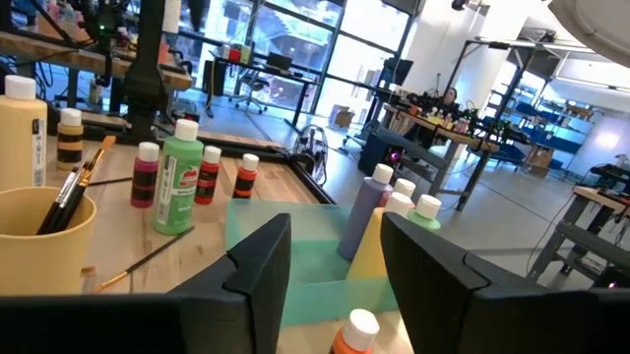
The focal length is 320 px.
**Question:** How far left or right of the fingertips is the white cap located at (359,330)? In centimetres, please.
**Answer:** 2.7 centimetres right.

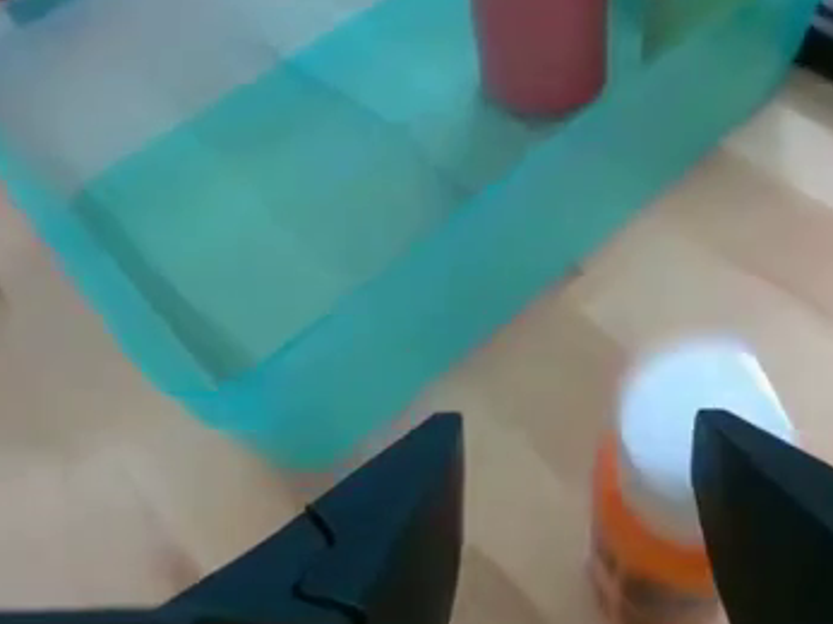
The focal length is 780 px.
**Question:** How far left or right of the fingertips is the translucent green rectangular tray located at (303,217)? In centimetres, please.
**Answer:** 8.9 centimetres left.

